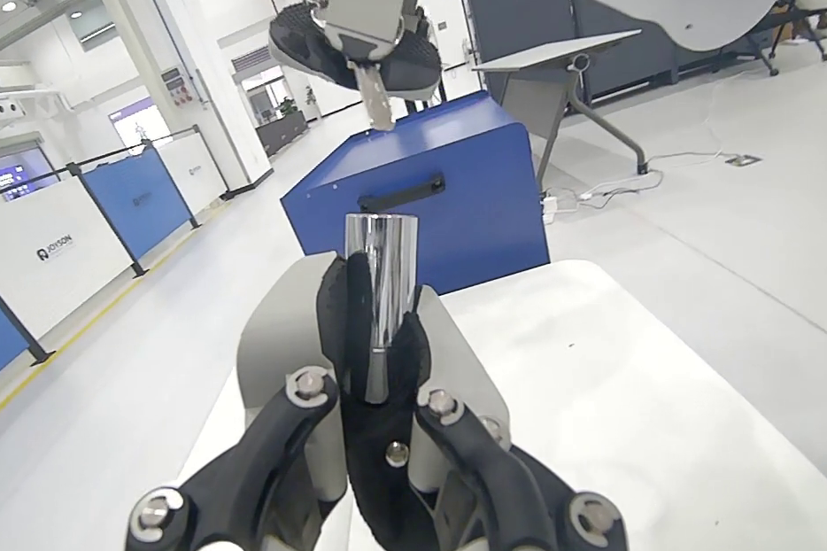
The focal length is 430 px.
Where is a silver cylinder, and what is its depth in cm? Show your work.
Pixel: (381, 244)
Edge pixels: (381, 214), (381, 401)
Span in pixels = 401 - 214 = 187 px
Physical span ≈ 5.1 cm
Depth = focal length × physical span / span in pixels = 430 × 5.1 / 187 = 11.7 cm
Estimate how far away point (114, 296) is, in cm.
392.9
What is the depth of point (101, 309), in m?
3.667
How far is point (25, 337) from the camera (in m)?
3.011
